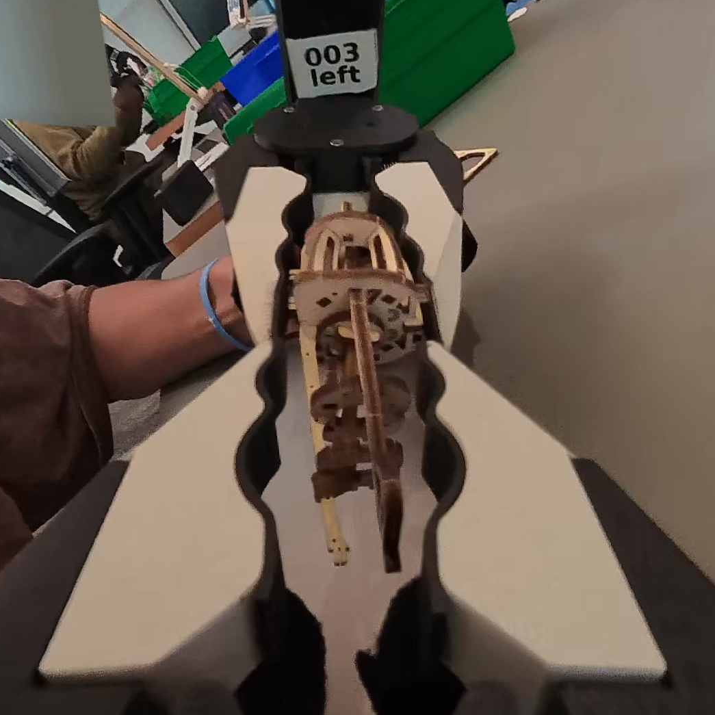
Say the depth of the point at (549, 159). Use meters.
0.367

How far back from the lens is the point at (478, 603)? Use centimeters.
6.7

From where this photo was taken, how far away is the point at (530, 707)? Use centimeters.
6.1

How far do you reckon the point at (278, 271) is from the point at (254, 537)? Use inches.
4.7

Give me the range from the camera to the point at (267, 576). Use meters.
0.071

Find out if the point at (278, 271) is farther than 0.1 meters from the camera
yes

